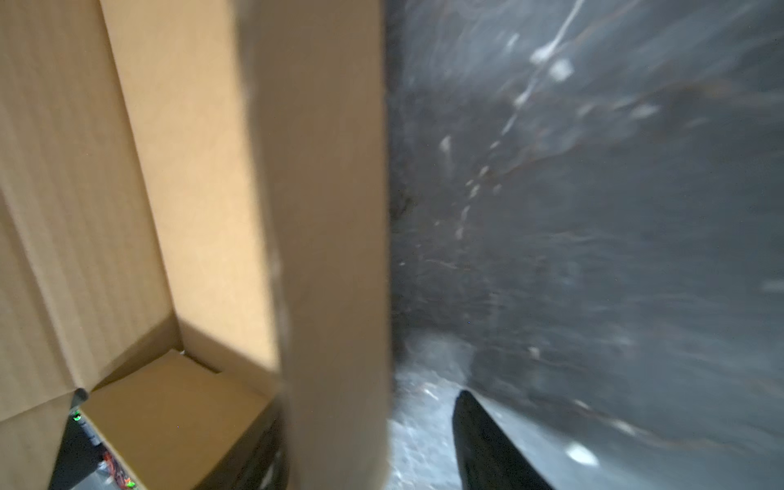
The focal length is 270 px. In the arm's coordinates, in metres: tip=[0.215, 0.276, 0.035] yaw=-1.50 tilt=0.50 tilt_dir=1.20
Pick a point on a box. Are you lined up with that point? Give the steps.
Box: at (194, 136)
Spot straight below the gripper: (397, 360)
Offset right in the picture ≈ -0.082 m
Offset up in the picture ≈ 0.085 m
Picture right, in the arm's axes = (cos(yaw), sin(yaw)) = (cos(-1.50), sin(-1.50)) = (0.071, -0.997)
Picture up, in the arm's axes = (-sin(yaw), cos(yaw)) = (0.997, 0.071)
Move = offset right · picture right + offset up · picture up = -0.082 · (0.071, -0.997) + 0.085 · (0.997, 0.071) = (0.079, 0.088) m
Target = tip + move = (0.215, 0.276) + (0.079, 0.088) = (0.294, 0.364) m
Distance to move = √(0.079² + 0.088²) = 0.118 m
Lined up (within 0.02 m)? 0.118 ≥ 0.02, so no
